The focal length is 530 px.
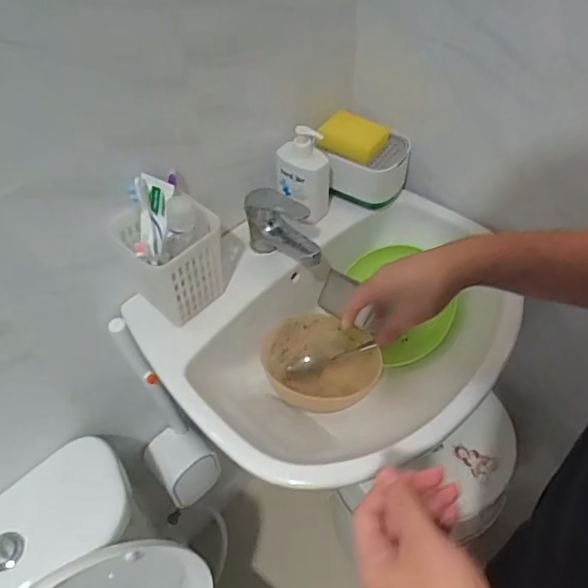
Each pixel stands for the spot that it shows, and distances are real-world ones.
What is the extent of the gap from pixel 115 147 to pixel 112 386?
1.177 feet

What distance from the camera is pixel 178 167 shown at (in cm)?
77.8

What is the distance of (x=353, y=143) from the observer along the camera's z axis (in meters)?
0.78

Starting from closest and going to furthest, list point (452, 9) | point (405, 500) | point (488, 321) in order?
point (405, 500) → point (452, 9) → point (488, 321)

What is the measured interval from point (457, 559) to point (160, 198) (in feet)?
1.61

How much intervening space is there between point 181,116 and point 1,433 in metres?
0.49

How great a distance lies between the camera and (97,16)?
510 mm

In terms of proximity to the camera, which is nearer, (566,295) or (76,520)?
(566,295)

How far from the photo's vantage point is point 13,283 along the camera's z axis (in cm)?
58.8

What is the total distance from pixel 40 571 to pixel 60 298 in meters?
0.38

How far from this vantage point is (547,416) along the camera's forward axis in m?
0.95

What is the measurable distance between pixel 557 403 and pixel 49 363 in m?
0.84

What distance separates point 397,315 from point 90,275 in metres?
0.38

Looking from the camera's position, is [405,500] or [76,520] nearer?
[405,500]

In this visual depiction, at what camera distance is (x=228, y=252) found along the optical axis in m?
0.76

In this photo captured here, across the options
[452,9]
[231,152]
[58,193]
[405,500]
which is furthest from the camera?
[231,152]

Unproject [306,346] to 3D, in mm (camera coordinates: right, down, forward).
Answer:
(18, 79, 799)

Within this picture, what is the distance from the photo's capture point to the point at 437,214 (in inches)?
33.64

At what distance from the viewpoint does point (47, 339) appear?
671 millimetres

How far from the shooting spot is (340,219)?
0.82m

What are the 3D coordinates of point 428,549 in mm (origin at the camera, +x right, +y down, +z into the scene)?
(87, 164, 342)

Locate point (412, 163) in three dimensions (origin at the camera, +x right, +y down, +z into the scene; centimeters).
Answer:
(17.3, -19.1, 77.7)

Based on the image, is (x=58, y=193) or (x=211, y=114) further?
(x=211, y=114)
